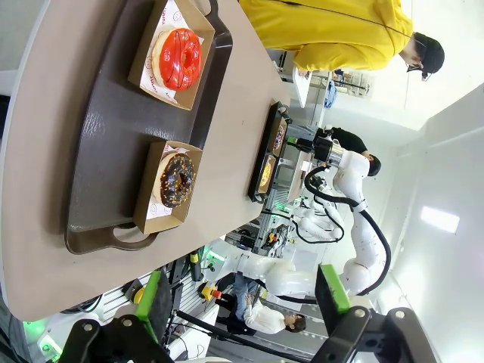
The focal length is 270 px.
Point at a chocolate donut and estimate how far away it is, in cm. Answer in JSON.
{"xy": [174, 185], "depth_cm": 43.6}
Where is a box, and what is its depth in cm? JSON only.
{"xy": [167, 222], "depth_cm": 46.8}
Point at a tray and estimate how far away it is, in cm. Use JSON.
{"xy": [125, 119], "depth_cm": 33.3}
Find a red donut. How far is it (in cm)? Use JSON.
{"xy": [177, 49], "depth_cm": 33.0}
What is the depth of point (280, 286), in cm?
107.4
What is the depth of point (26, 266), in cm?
23.1
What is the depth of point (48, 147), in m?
0.235
